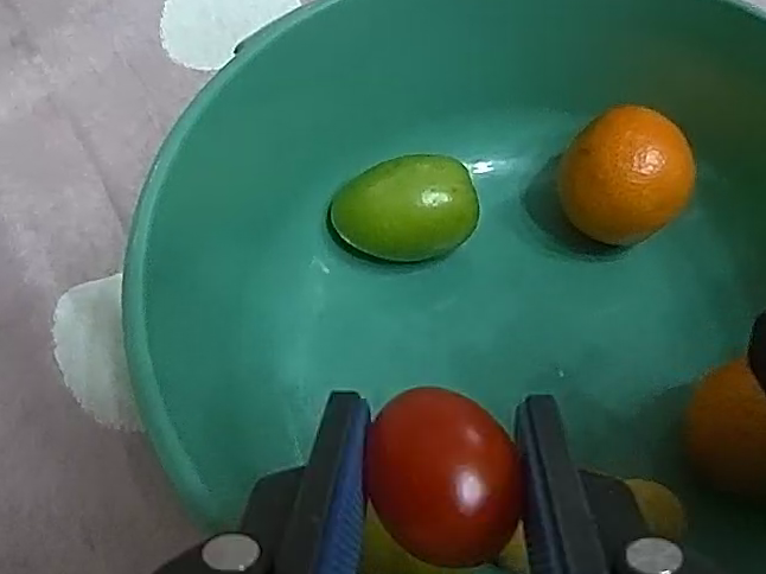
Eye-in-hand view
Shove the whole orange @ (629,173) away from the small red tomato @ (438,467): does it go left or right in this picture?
right
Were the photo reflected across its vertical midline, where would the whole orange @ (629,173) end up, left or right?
left
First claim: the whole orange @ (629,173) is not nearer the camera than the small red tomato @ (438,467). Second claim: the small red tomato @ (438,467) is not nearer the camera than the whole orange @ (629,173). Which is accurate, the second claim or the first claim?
the first claim
